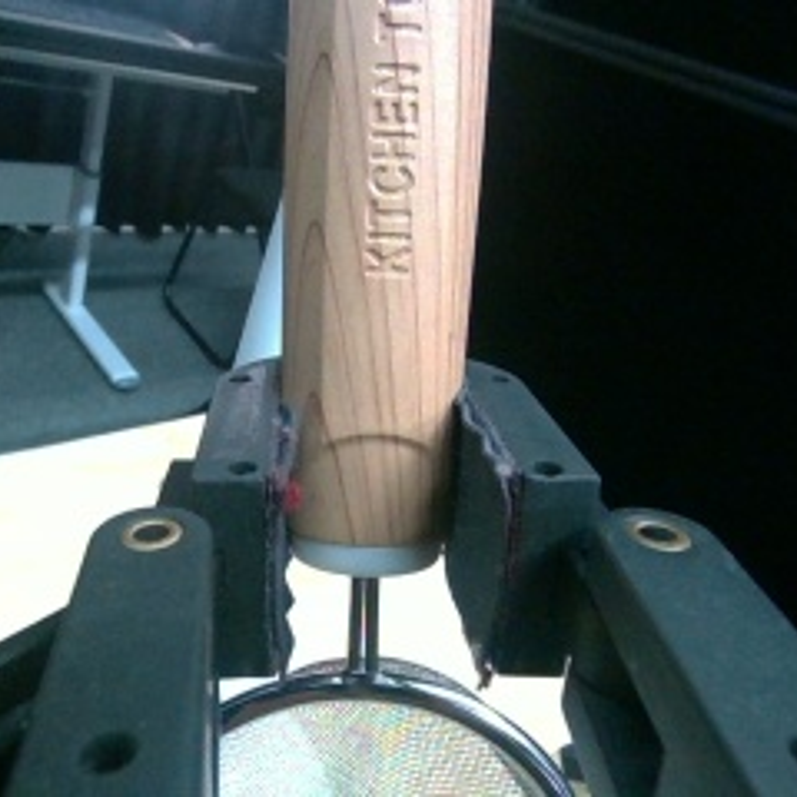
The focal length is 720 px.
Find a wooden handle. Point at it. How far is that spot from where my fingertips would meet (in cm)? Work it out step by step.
Where the fingertips would meet: at (360, 411), depth ≈ 11.2 cm
Wooden handle: at (386, 74), depth ≈ 8.7 cm
Forward = object depth − fingertip depth = 8.7 − 11.2 = -2.5 cm
Right of the fingertips ≈ 0.1 cm
Down from the fingertips ≈ -4.1 cm
Distance = √(forward² + right² + down²) = √((-2.5)² + 0.1² + (-4.1)²) = 4.8 cm
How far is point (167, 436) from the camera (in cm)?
60.7
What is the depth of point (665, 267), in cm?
106.7
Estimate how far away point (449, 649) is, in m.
0.50
